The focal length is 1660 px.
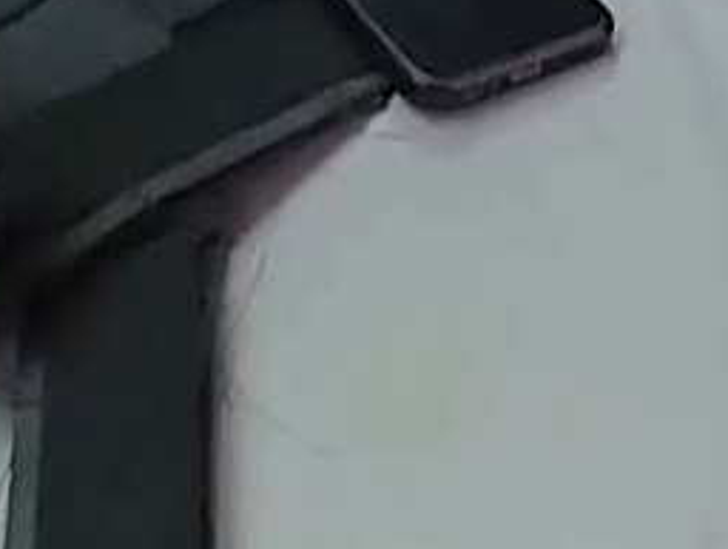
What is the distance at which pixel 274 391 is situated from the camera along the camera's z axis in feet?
1.44

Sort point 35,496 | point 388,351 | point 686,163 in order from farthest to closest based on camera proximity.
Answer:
point 686,163
point 388,351
point 35,496

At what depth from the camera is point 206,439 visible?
42.7cm

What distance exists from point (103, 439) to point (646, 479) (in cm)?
13.9

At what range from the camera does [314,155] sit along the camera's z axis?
488 mm

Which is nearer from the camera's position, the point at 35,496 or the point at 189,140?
the point at 35,496

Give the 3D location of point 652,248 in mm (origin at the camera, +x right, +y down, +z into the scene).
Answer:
(83, -7, 475)

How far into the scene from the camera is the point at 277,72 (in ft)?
1.64

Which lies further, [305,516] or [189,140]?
[189,140]

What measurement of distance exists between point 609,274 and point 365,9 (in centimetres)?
11.7

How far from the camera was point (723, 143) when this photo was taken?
49.8 cm

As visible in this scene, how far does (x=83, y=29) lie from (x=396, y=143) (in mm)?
101

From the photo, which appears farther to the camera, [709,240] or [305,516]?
[709,240]

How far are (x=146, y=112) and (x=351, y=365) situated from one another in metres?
0.10

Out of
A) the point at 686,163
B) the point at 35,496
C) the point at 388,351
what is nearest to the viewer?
the point at 35,496

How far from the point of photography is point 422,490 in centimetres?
42.1

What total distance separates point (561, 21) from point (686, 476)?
162 millimetres

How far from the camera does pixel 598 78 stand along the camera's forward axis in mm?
509

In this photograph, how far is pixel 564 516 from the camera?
42.1 centimetres

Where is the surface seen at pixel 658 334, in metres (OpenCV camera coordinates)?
(0.082, 0.017, 0.461)

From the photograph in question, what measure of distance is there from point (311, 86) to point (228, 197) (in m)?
0.05

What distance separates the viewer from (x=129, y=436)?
416 millimetres

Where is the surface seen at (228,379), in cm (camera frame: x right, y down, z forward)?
(-3.5, 2.7, 43.8)
